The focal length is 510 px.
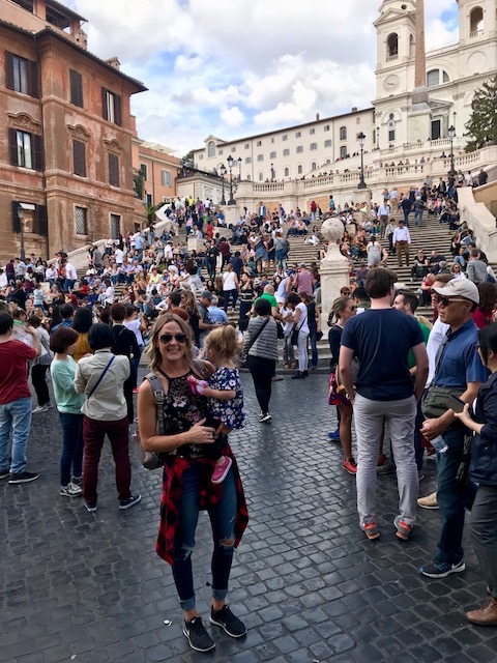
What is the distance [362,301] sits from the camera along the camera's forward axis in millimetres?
6156

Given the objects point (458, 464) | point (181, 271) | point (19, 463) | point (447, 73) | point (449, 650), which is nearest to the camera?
point (449, 650)

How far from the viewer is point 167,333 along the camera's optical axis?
9.65 ft

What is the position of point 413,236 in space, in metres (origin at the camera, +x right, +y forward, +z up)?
(7.04, 21.58, 4.04)

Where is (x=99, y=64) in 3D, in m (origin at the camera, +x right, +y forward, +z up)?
(-9.75, 33.25, 17.50)

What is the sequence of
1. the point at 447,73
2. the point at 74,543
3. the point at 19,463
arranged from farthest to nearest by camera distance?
the point at 447,73 > the point at 19,463 > the point at 74,543

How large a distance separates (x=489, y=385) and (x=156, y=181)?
57147 millimetres

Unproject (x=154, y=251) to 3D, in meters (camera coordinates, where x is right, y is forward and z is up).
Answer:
(-4.64, 25.06, 3.97)

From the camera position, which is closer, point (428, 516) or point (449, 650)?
point (449, 650)

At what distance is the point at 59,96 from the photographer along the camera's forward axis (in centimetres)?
3062

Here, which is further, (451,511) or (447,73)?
(447,73)

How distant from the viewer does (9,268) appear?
2277 cm

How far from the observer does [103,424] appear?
4.83 meters

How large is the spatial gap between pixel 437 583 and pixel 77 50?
3579 centimetres

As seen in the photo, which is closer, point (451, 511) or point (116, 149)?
point (451, 511)

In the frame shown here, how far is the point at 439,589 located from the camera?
351 centimetres

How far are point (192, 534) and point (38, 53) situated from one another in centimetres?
3496

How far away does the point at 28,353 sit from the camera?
5.76 metres

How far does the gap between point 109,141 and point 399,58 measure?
1987 inches

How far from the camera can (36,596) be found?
11.9 ft

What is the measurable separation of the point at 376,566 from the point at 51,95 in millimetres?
33286

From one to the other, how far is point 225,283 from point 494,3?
7025cm

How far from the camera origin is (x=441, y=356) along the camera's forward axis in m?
3.71
